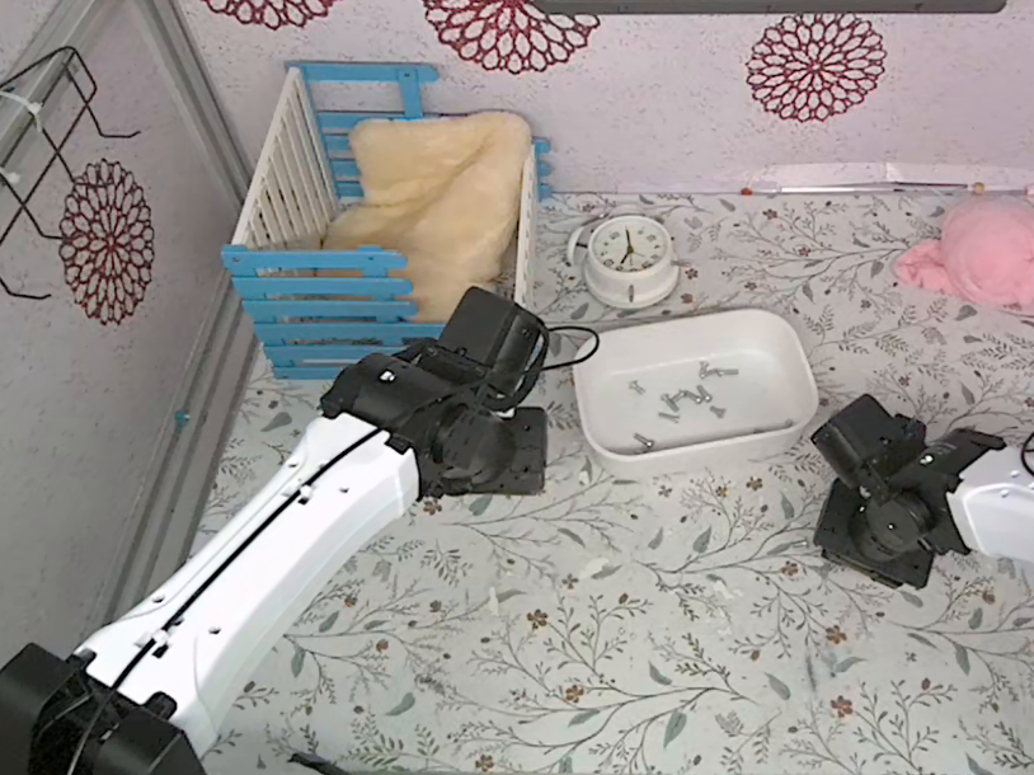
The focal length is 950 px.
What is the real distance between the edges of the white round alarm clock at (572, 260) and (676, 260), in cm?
12.4
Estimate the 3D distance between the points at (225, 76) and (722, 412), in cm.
70.8
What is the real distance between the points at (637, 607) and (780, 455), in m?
0.22
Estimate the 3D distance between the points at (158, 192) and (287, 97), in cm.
19.1
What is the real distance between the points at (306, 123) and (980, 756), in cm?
94.6
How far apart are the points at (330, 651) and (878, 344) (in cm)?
65.7
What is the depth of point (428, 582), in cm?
91.1
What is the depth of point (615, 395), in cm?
104.1
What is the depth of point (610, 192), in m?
1.26
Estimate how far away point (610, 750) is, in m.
0.82
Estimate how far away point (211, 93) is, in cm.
113.1
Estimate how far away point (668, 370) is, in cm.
106.6
